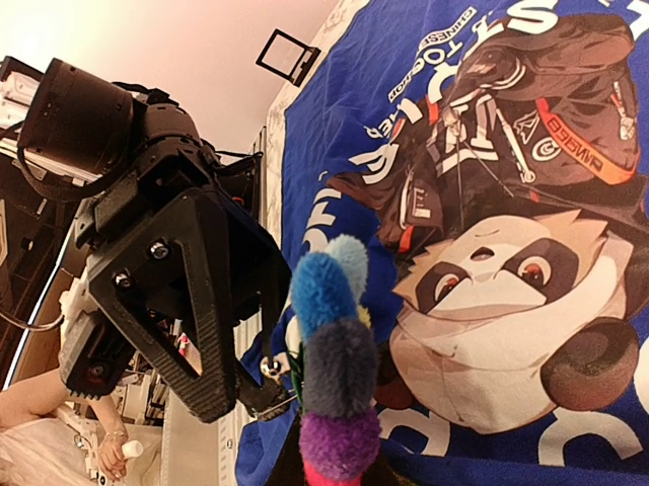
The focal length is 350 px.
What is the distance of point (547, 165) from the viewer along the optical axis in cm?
10.2

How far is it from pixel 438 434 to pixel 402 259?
7.3 cm

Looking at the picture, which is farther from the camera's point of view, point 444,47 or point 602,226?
point 444,47

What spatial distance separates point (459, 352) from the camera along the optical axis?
0.10 m

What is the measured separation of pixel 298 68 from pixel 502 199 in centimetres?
49.9

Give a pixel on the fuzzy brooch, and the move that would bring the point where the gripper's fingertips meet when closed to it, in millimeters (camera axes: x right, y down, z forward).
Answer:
(341, 355), offset (1, -35, -41)

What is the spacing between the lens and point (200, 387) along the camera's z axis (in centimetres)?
9.1

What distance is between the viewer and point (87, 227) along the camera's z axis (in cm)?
11.7

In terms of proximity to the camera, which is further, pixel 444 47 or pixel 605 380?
pixel 444 47

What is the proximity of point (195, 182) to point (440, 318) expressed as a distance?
0.338 ft

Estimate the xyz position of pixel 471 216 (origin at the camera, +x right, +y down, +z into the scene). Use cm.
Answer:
(5.4, -1.0, 12.2)

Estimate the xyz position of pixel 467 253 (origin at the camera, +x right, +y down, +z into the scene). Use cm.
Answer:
(5.1, 0.4, 11.7)

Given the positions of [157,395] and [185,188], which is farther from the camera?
[157,395]

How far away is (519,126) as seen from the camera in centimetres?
11.6

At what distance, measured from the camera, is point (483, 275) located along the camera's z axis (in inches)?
4.29

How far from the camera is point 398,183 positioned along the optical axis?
6.66 inches

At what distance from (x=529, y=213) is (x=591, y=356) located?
0.171ft

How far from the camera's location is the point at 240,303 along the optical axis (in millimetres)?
164
